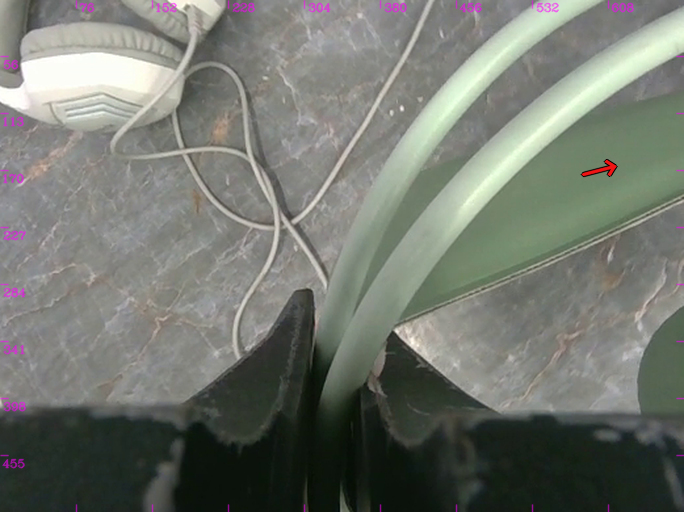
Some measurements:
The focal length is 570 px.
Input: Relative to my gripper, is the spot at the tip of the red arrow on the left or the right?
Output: Right.
